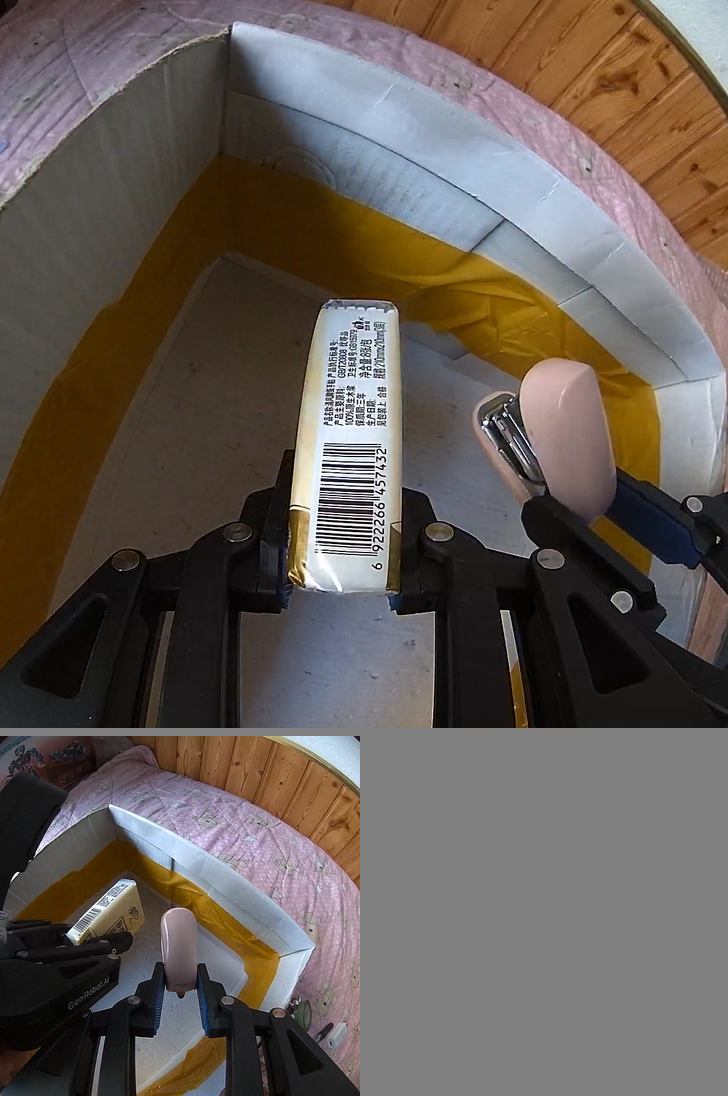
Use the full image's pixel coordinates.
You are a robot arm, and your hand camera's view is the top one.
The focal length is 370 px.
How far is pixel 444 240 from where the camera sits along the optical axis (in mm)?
111

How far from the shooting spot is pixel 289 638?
132 millimetres

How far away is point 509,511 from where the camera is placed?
7.24 inches

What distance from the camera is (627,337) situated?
0.117 meters

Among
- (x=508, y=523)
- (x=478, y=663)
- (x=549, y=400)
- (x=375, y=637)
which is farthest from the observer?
(x=508, y=523)

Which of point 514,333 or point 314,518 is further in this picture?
point 514,333

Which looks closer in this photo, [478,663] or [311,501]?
[478,663]

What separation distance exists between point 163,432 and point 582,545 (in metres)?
0.157

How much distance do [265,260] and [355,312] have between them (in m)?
0.075

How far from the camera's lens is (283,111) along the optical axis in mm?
80

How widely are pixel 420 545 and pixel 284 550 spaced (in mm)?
30

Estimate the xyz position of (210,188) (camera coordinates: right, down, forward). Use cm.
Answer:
(-5.0, -5.9, 10.5)

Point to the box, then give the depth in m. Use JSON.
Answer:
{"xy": [57, 220], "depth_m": 0.045}

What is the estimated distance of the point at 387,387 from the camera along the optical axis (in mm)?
87

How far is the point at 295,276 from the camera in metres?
0.159

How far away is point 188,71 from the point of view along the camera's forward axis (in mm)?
56

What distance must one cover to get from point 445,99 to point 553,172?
32mm

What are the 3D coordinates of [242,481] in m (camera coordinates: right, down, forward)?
(-0.050, 0.049, 0.144)
